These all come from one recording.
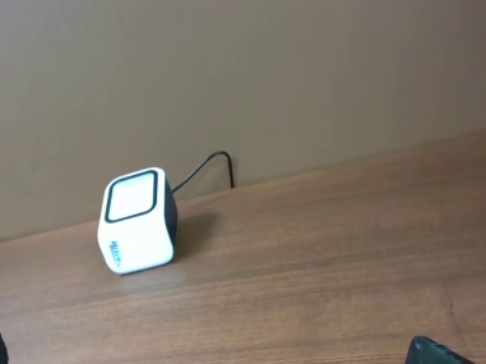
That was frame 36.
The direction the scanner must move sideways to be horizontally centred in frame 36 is right.
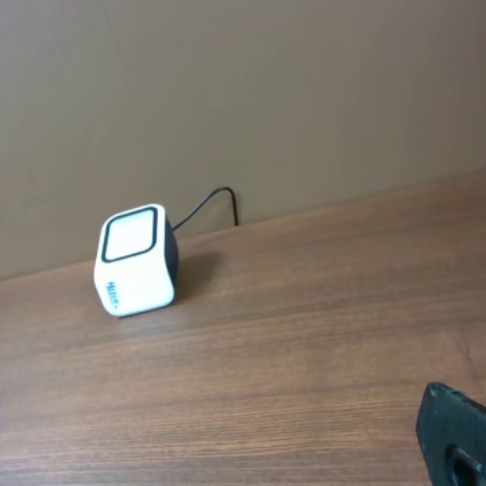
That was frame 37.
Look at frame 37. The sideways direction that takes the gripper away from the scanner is right.
